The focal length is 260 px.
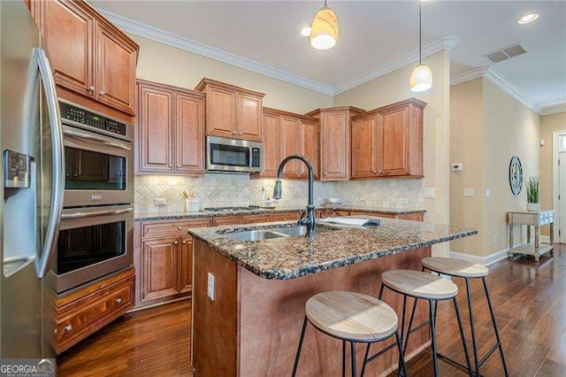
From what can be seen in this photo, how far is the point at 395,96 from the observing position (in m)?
3.93

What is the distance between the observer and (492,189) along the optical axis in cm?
429

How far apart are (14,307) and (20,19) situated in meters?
1.02

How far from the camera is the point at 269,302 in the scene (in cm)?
120

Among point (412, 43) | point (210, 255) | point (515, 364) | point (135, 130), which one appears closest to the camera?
point (210, 255)

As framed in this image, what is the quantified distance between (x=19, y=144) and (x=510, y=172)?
21.1 feet

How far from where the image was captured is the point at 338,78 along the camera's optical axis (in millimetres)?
4500

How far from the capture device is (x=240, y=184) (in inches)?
149

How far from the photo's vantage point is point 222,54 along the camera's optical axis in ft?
12.0

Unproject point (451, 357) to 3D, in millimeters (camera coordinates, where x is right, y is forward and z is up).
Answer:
(1192, 1839, -1198)

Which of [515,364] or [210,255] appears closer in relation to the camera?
[210,255]

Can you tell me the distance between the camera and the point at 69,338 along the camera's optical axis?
5.85 feet

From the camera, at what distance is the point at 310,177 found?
1556 mm

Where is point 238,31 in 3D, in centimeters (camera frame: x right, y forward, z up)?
(-54, 316, 191)

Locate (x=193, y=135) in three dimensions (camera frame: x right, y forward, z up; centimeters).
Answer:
(-107, 310, 63)

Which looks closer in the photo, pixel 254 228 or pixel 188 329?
pixel 254 228

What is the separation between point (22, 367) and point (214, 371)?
74cm

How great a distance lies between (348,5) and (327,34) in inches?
56.3

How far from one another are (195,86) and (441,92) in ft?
10.7

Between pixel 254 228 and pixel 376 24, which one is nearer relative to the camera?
pixel 254 228

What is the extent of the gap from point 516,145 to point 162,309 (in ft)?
21.3

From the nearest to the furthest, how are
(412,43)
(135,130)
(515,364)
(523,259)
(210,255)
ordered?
(210,255) → (515,364) → (135,130) → (412,43) → (523,259)

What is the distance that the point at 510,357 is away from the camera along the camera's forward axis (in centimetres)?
184
